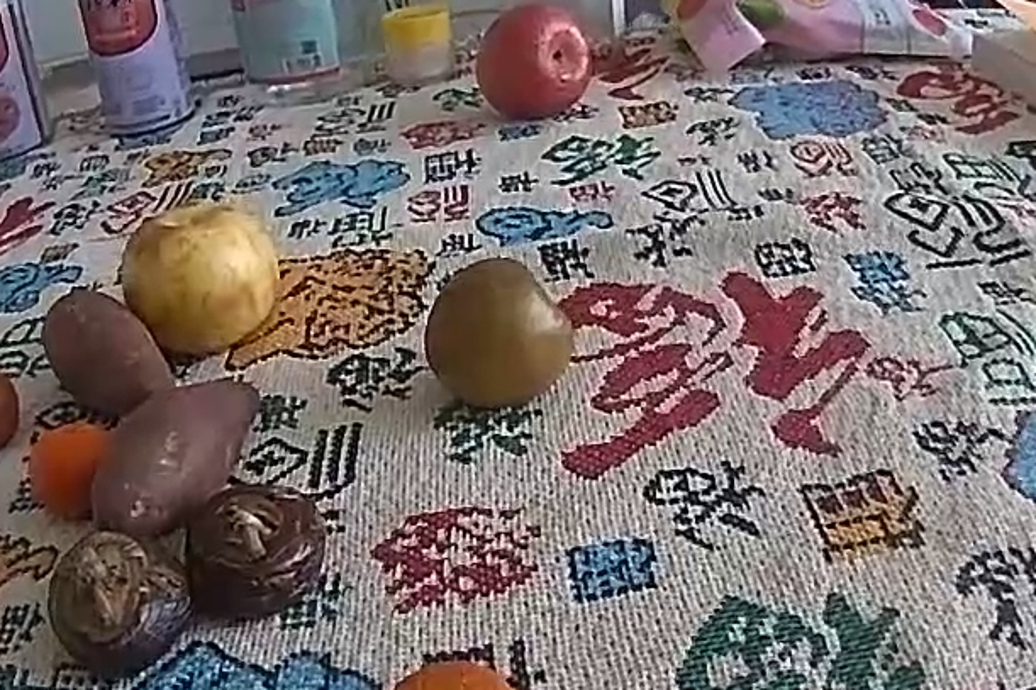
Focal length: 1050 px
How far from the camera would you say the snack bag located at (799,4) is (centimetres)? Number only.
63
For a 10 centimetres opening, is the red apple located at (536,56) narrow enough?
yes
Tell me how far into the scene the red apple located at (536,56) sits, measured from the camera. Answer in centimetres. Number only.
57
